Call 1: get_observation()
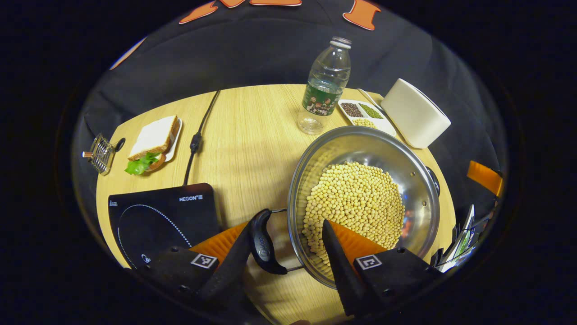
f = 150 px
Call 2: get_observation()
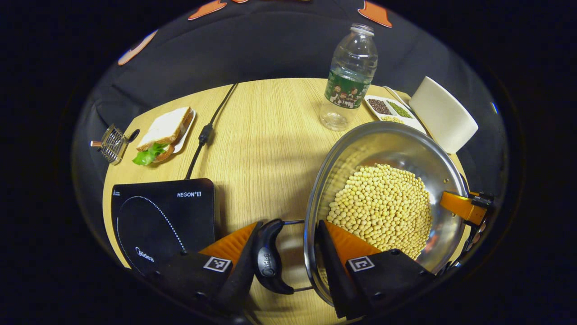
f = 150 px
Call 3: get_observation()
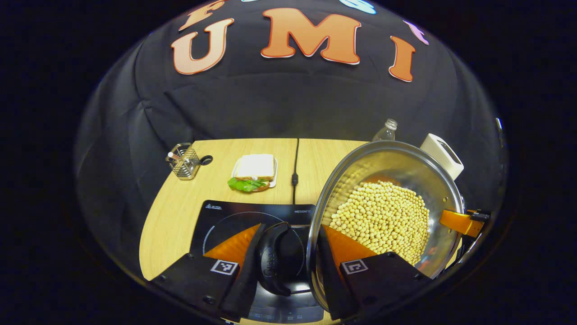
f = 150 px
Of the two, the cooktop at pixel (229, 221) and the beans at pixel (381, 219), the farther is the cooktop.
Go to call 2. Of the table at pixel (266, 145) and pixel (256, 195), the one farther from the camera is the table at pixel (266, 145).
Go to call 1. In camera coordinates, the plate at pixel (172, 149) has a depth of 20.0cm.
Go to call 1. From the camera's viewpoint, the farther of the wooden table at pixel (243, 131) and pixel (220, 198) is the wooden table at pixel (243, 131).
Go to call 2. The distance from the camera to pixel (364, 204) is 15.3cm.
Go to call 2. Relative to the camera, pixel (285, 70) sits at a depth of 35.0cm.
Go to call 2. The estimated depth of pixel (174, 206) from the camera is 10.9cm.
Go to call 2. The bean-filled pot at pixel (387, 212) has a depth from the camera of 14.3cm.
